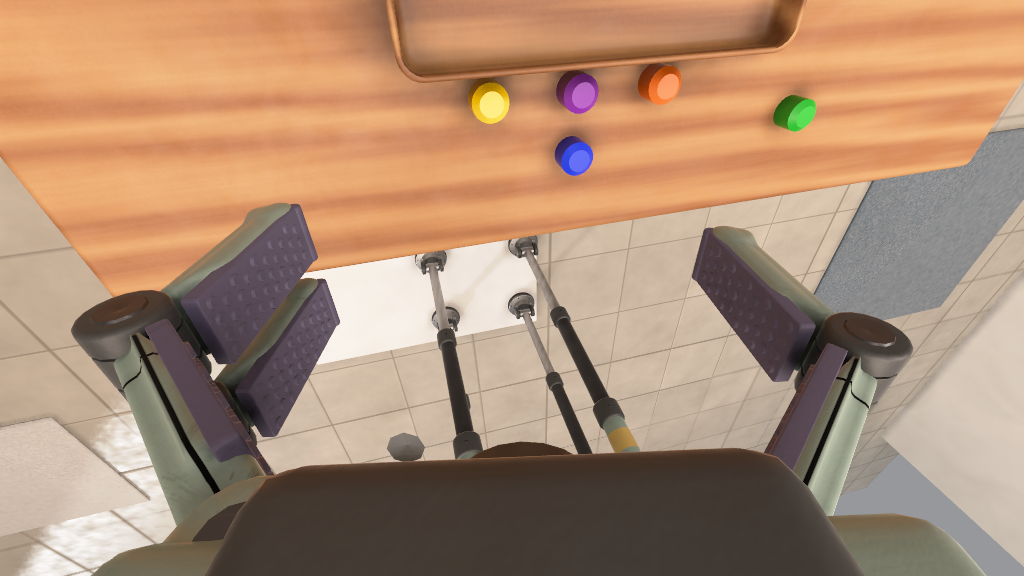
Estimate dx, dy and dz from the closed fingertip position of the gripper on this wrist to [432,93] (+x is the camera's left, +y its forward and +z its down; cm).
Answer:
(5.8, 16.8, -13.3)

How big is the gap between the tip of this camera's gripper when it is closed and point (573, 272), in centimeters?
137.2

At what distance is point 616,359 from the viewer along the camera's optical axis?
1.846 meters

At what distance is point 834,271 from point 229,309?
7.608 feet

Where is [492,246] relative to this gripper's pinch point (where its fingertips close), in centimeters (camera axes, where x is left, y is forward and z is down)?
(6.2, 118.5, -12.4)

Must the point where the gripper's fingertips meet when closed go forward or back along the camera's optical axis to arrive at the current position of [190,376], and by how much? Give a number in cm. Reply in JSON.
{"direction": "back", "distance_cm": 6.9}

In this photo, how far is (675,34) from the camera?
29.9cm

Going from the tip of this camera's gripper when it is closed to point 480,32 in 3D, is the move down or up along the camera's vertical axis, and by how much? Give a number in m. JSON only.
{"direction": "up", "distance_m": 0.161}

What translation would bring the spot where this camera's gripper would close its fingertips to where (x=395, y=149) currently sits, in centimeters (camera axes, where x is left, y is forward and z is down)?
(9.0, 18.5, -9.8)

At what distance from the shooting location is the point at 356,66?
0.280 meters

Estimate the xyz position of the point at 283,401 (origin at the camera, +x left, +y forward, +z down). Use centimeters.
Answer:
(6.0, 10.8, 3.0)

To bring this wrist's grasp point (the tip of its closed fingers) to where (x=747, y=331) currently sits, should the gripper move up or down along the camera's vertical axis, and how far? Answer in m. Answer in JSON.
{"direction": "down", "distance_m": 0.021}

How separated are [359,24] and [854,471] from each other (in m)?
4.924

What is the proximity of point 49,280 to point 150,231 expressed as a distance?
1.196 metres

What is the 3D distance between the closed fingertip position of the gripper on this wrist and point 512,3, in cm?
22.3

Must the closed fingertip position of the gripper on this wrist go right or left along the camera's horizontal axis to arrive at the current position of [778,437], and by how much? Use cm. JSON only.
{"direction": "right", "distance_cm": 4.4}

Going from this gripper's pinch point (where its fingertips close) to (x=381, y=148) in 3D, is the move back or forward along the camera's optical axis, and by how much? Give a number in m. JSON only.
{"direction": "forward", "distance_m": 0.182}

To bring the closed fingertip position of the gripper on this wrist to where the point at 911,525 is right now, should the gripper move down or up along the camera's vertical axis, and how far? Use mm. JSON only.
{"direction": "down", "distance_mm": 32}

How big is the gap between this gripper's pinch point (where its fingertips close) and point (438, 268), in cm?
112.1

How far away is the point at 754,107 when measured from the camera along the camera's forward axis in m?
0.373
